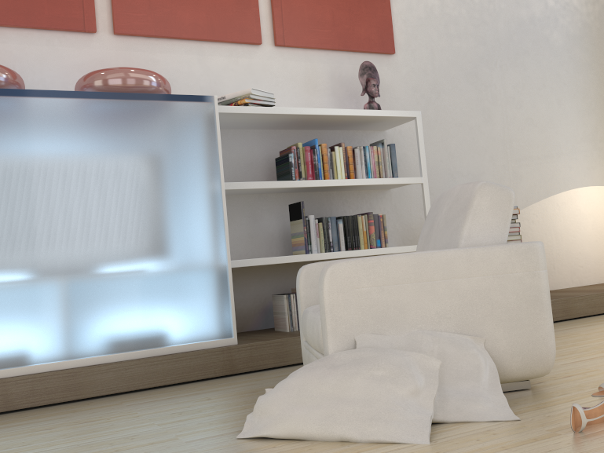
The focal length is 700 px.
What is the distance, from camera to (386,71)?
5.30 metres

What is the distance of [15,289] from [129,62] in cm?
172

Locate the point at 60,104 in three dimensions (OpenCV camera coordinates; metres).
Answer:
(-1.22, -0.62, 3.53)

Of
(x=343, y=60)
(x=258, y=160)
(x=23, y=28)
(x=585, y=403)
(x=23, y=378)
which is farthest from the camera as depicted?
(x=343, y=60)

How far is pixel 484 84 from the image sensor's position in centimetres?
572

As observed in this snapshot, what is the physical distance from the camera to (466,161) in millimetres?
5564

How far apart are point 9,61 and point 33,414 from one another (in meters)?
2.09

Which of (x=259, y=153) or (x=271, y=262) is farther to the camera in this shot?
(x=259, y=153)

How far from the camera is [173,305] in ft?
12.2

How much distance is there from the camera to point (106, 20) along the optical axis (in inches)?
172

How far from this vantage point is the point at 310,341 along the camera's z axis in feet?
9.61

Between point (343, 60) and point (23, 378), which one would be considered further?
point (343, 60)

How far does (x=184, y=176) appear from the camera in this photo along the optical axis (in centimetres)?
379

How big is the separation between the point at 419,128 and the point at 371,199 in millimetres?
645

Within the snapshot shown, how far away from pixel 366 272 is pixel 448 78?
3412mm

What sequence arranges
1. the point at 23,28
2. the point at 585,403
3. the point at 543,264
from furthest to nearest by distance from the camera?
the point at 23,28 → the point at 543,264 → the point at 585,403

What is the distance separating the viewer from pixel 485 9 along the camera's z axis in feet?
19.0

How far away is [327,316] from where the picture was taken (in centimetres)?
254

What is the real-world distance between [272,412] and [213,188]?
5.78 ft

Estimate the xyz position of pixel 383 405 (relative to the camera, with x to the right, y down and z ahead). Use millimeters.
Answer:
(262, 574, 2235)

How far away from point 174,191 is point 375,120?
1.68 metres

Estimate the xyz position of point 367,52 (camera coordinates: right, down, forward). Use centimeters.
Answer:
(49, -131, 523)

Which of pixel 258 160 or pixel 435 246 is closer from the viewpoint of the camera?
pixel 435 246
